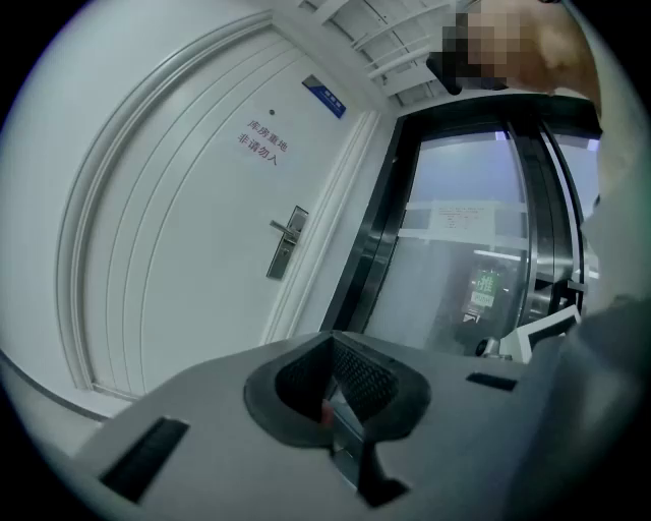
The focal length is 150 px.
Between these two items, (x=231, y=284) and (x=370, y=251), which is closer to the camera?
(x=231, y=284)

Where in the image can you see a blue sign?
(323, 96)

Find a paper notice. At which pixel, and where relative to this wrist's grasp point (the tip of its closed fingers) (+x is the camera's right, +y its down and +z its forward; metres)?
(258, 143), offset (-0.279, -0.514, 0.389)

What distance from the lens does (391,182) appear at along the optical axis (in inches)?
36.01

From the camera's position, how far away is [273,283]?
633 millimetres

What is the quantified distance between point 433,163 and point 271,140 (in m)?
1.028

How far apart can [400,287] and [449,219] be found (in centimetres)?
46.1

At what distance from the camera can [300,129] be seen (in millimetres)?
587

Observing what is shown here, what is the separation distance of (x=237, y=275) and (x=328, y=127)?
85.3 centimetres

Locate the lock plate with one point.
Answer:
(287, 241)

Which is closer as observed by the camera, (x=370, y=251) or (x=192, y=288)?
(x=192, y=288)

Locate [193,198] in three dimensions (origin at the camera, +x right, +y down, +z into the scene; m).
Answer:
(-0.452, -0.205, 0.405)

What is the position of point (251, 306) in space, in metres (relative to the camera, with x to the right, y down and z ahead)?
(-0.311, 0.198, 0.584)

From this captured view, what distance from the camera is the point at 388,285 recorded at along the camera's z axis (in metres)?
0.771

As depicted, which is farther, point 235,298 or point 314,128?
point 314,128

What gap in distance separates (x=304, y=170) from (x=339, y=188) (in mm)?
192

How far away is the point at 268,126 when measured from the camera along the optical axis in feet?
1.640

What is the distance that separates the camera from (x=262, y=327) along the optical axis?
2.038ft

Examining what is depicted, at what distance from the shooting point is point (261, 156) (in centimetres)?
51.8

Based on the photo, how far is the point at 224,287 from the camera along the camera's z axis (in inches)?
20.12
